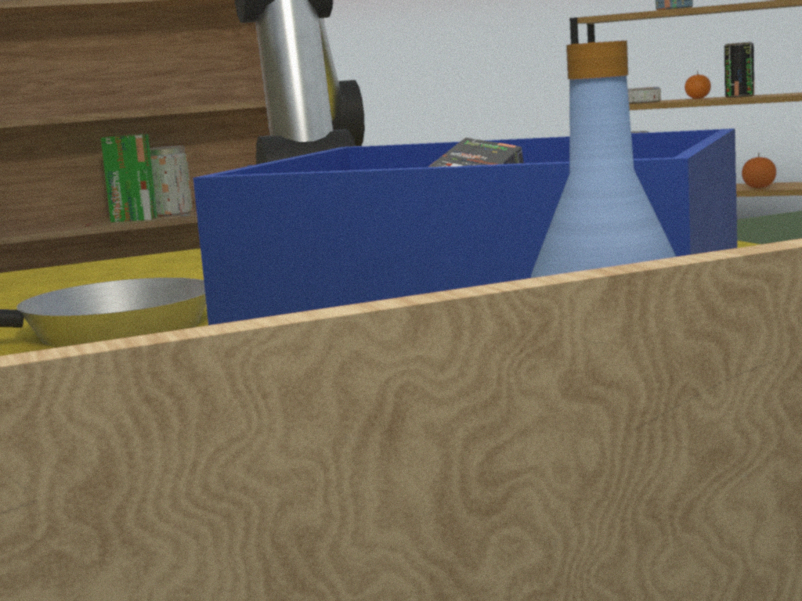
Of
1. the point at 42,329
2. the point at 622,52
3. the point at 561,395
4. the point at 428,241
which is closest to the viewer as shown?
the point at 561,395

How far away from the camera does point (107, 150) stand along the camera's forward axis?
8.058 ft

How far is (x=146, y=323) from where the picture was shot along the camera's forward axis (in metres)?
1.402

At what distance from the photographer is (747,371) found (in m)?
0.583

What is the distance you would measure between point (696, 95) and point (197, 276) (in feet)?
4.683

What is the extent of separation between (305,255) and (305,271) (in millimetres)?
13

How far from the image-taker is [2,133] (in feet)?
8.213

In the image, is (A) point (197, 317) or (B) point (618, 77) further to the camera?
(A) point (197, 317)

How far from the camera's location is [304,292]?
96.8 centimetres

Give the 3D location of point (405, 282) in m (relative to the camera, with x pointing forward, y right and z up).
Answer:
(0.934, 0.003, 0.014)

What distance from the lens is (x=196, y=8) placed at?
2.611 metres

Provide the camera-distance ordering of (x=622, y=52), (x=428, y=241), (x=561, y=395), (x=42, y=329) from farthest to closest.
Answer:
(x=42, y=329), (x=428, y=241), (x=622, y=52), (x=561, y=395)

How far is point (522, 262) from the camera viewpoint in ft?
2.939

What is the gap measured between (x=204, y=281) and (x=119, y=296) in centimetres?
63.3

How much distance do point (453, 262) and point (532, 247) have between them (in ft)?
0.212

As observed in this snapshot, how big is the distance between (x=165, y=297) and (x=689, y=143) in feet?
2.502

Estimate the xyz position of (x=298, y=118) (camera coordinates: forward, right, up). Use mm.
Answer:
(1350, -115, 205)

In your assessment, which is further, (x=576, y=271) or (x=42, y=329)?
(x=42, y=329)

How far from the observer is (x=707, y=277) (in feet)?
1.856

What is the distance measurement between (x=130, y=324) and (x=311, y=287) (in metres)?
0.493

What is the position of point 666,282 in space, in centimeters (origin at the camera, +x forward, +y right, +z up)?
(55.7, 12.4, 0.9)

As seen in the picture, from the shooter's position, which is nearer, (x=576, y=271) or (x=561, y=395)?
(x=561, y=395)

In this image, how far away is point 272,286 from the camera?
97.8 centimetres
